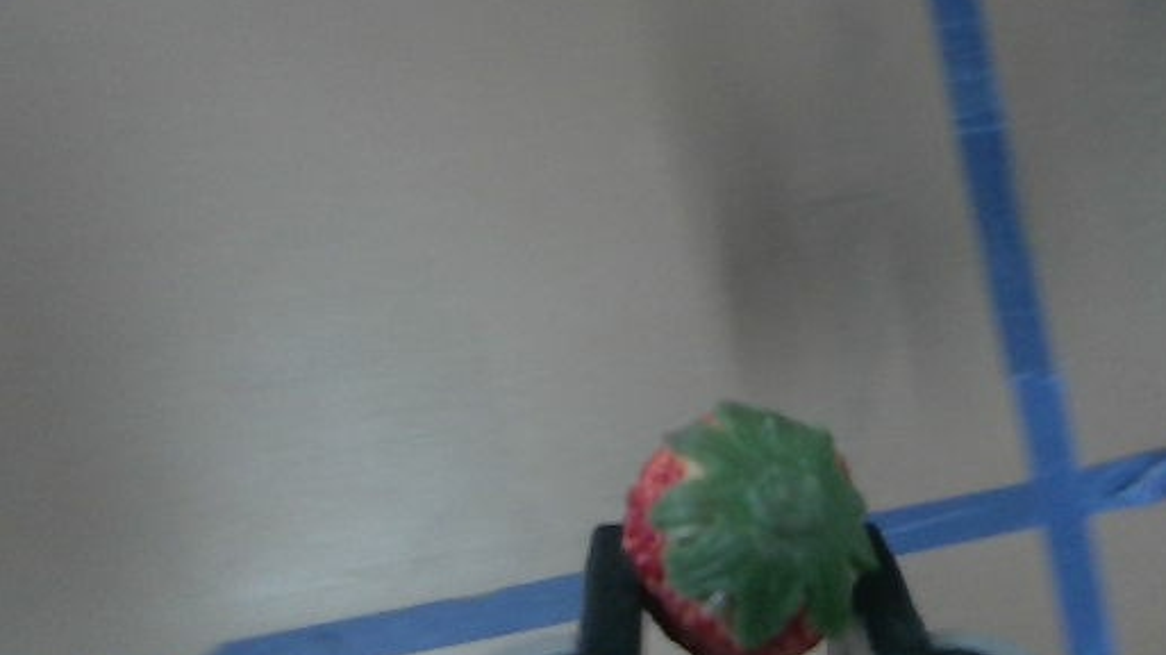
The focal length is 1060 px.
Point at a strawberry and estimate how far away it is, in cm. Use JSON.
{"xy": [746, 542], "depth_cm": 12.9}
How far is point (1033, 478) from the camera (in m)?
0.211
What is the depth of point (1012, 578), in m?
0.213
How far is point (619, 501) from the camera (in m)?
0.210
